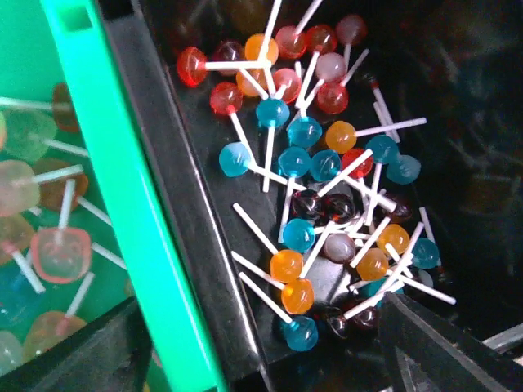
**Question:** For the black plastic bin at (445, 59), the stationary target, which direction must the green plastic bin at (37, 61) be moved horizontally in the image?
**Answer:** right

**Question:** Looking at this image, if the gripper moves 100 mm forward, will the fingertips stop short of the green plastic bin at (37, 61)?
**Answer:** No

